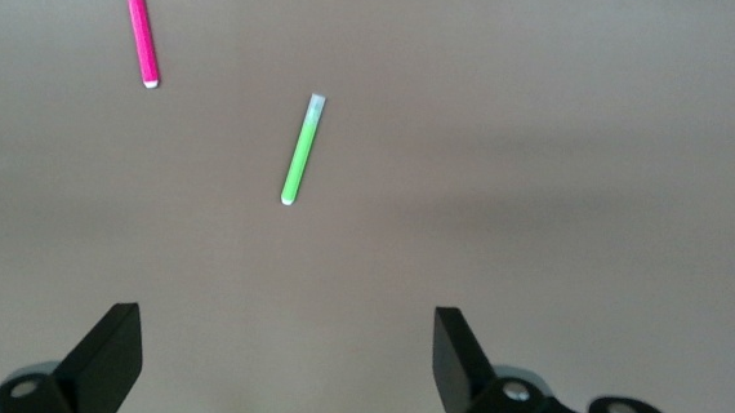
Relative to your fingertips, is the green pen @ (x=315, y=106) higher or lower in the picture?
The green pen @ (x=315, y=106) is higher in the picture.
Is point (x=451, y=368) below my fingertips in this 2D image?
Yes.
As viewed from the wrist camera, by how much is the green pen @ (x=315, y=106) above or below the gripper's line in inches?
Offset is 1.9 in up.
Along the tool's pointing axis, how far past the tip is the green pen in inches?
Close to 16.0 in.
